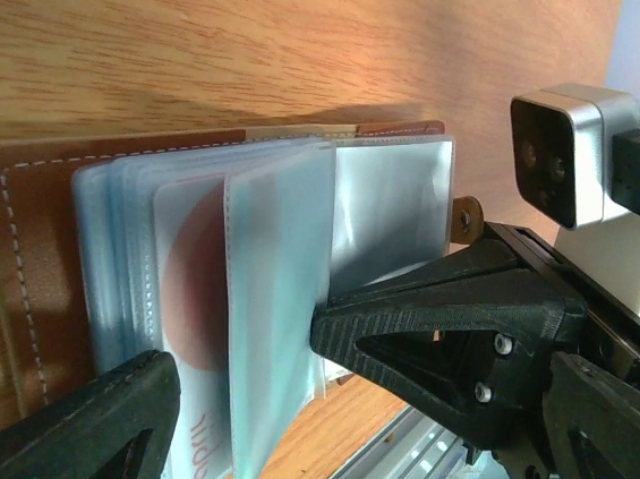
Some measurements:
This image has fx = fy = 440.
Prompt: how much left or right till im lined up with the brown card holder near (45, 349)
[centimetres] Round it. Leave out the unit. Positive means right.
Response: -6

